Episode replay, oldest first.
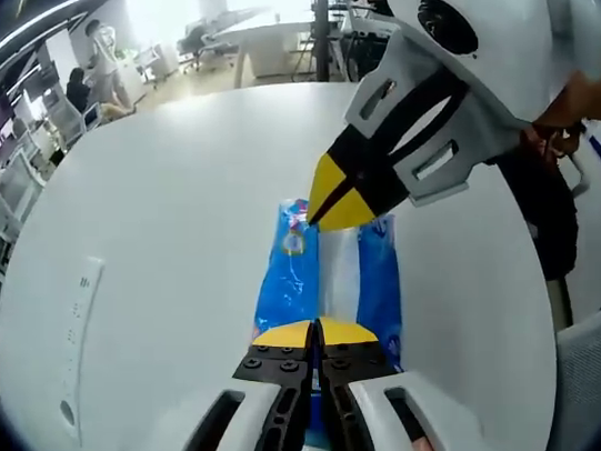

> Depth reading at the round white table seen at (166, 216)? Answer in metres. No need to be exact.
0.27 m
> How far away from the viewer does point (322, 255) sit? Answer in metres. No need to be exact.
0.16 m
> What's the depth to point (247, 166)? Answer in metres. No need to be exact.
0.30 m
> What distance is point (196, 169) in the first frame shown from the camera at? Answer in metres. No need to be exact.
0.31 m
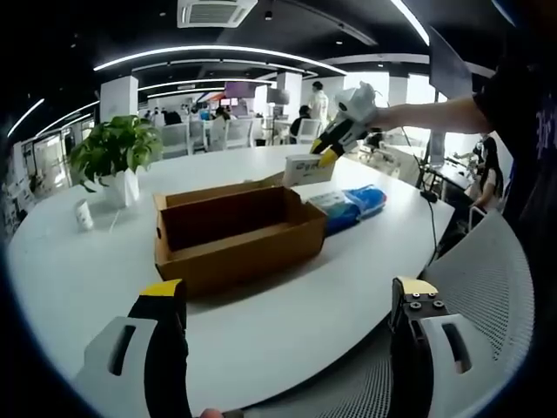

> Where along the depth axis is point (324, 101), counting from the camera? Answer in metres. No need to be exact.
3.24 m
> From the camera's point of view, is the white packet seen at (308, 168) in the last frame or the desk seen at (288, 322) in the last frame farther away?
the white packet
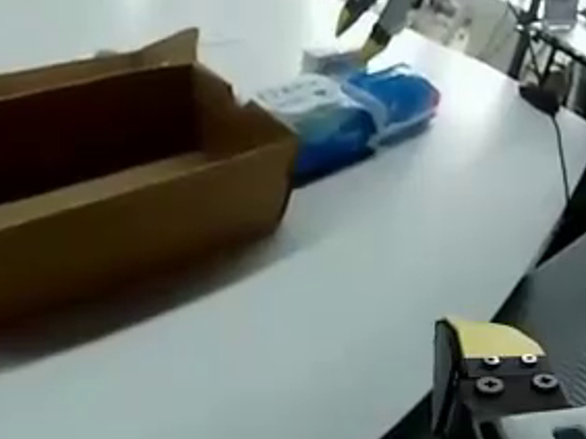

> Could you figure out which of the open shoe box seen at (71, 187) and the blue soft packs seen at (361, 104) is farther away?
the blue soft packs
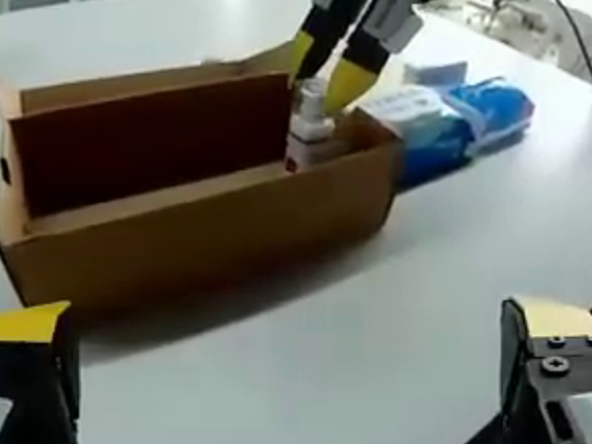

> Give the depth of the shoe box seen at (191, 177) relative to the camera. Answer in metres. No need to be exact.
0.41 m
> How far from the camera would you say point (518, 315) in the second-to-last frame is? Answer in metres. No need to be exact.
0.35 m
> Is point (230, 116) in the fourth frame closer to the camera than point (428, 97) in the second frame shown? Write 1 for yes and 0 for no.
1
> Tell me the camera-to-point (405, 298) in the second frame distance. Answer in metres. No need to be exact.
0.07 m
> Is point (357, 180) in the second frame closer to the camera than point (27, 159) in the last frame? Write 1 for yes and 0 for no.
0
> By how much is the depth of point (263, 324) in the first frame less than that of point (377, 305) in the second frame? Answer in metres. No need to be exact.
0.11 m
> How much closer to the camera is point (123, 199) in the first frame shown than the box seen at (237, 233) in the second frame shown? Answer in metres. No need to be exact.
0.11 m
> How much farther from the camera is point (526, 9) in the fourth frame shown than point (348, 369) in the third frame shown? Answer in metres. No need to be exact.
3.15 m
